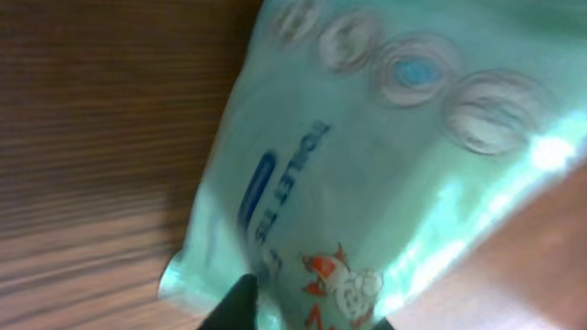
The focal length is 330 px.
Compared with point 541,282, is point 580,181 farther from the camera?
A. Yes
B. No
B.
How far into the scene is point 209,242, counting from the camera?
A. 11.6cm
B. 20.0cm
A.
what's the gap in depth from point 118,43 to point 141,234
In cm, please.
2.1cm
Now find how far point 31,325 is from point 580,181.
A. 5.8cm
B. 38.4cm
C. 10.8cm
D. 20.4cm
B.
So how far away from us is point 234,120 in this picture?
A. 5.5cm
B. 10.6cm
B.
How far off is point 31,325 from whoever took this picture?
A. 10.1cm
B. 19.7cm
A.
